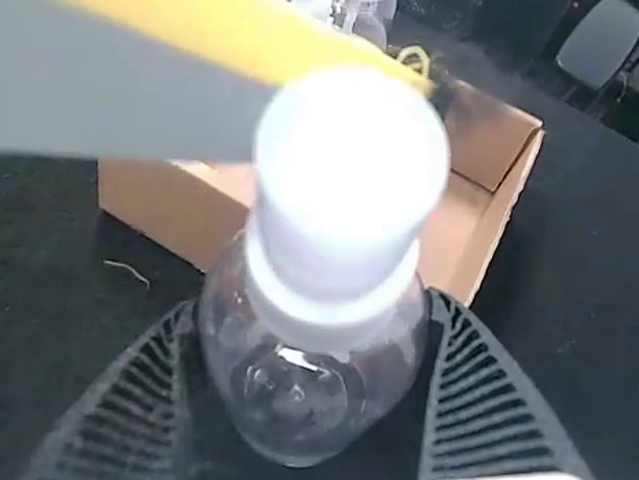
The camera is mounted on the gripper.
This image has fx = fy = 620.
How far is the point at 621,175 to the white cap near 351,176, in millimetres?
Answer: The distance is about 359 mm.
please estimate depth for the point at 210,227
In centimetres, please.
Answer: 24.3 cm, roughly.
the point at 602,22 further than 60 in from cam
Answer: No.
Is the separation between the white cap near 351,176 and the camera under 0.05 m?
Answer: No.
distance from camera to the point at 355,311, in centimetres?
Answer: The camera is 8.9 cm from the point at 355,311.
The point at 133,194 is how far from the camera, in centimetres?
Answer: 25.3 cm from the camera.
